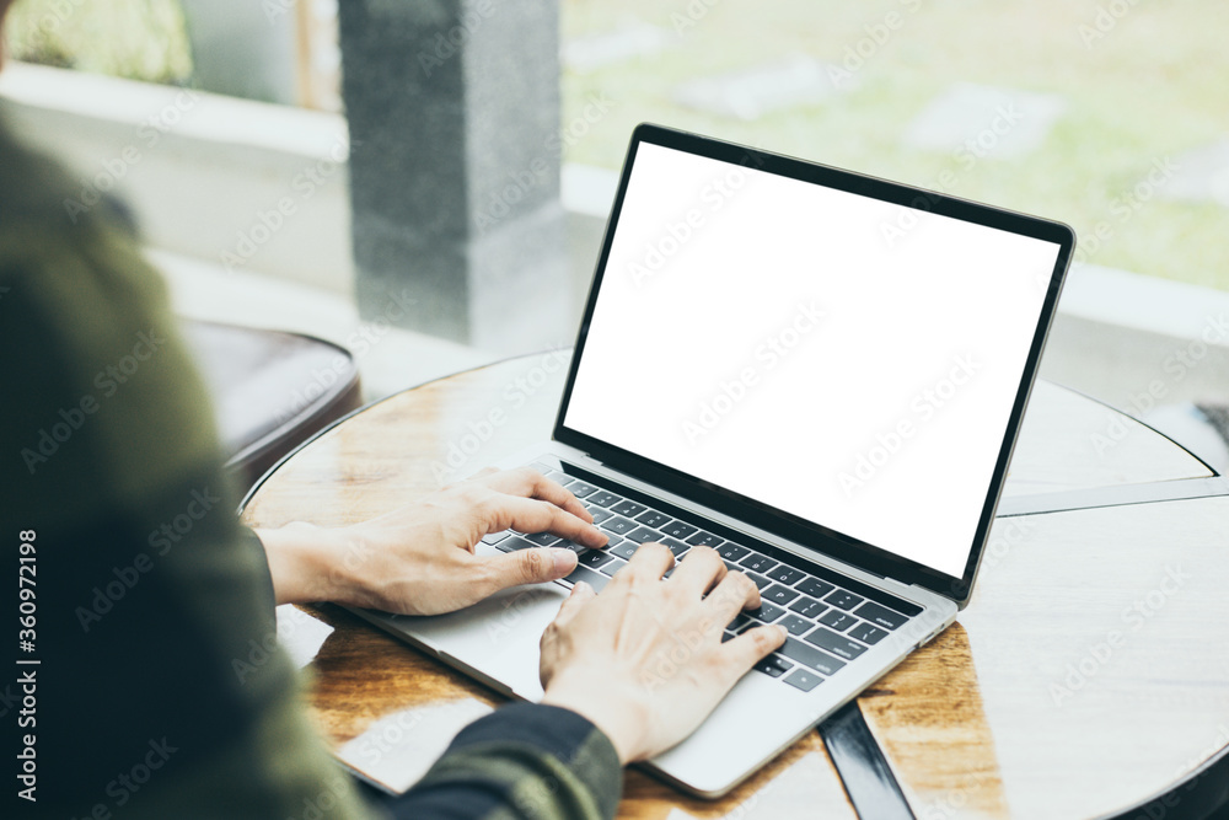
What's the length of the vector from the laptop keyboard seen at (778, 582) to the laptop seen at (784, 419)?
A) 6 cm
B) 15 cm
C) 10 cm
C)
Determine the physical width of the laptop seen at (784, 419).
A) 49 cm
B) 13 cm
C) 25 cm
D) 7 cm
C)
